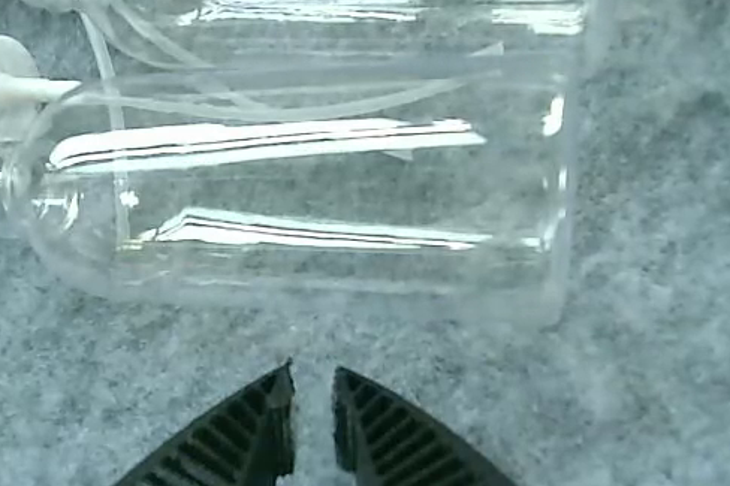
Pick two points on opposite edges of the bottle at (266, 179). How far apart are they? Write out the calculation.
Physical size ~ 4.8 cm
Edges: (264, 304), (269, 69)
Apparent size = sqrt((269 - 264)**2 + (304 - 69)**2) = 235 px
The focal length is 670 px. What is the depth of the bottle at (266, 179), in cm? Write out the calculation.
Distance = focal length * physical size / apparent size = 670 * 4.8 / 235 = 13.7 cm
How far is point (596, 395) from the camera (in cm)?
12.1
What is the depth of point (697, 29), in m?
0.119
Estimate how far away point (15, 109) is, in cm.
14.9
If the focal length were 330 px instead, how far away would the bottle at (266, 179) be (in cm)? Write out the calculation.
Distance = focal length * physical size / apparent size = 330 * 4.8 / 235 = 6.7 cm
